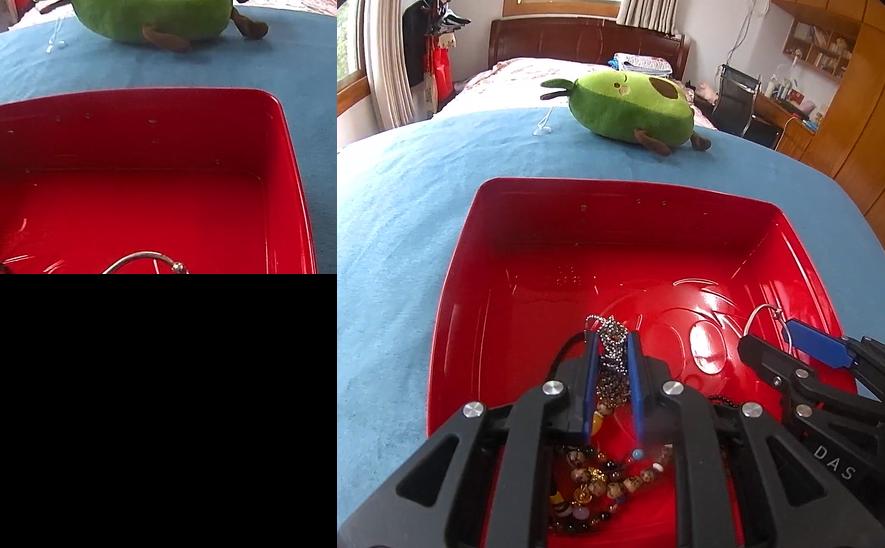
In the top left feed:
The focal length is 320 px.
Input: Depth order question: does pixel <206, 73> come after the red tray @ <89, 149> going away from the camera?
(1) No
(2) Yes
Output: (2) Yes
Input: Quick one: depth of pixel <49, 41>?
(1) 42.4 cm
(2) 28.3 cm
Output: (1) 42.4 cm
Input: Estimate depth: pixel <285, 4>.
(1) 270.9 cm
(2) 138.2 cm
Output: (2) 138.2 cm
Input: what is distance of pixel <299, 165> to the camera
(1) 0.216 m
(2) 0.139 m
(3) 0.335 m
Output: (1) 0.216 m
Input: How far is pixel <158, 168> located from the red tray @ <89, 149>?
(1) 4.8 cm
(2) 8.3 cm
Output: (1) 4.8 cm
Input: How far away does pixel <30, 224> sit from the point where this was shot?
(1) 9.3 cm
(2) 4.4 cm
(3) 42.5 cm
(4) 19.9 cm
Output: (4) 19.9 cm
